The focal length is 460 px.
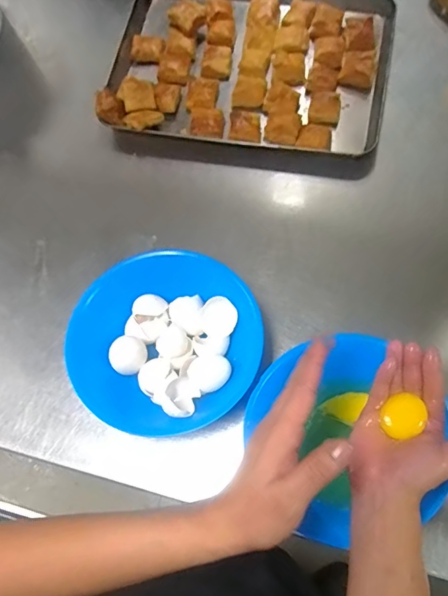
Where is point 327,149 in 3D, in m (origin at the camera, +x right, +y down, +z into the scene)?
(0.148, -0.203, 0.681)

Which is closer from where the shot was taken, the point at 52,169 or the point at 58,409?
the point at 58,409

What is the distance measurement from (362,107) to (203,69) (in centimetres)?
24.7

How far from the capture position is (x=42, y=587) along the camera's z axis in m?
0.29

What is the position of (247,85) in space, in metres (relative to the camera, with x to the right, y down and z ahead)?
(0.038, -0.303, 0.736)

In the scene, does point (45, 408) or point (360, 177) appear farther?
point (360, 177)

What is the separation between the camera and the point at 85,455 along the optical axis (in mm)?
546

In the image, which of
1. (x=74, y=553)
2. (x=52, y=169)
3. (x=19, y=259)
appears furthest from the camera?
(x=52, y=169)

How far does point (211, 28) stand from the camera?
2.578 feet

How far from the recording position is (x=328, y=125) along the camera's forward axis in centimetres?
70.4

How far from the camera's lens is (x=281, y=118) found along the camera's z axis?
69.8 centimetres

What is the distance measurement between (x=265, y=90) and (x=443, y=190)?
11.74 inches

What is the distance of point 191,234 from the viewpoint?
2.183 ft

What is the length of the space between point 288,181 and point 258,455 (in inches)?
18.58

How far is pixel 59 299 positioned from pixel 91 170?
20.3 cm

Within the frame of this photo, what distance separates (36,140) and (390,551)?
73.9 centimetres

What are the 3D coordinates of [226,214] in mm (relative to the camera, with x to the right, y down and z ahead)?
(5, -111, 671)

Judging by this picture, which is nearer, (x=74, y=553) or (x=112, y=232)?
(x=74, y=553)

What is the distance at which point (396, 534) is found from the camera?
1.080 ft

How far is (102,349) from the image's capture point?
54.5 cm

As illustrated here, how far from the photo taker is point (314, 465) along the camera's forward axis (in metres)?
0.28

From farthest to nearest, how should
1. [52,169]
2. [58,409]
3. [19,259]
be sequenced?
[52,169] > [19,259] > [58,409]

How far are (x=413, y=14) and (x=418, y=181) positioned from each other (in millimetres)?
302
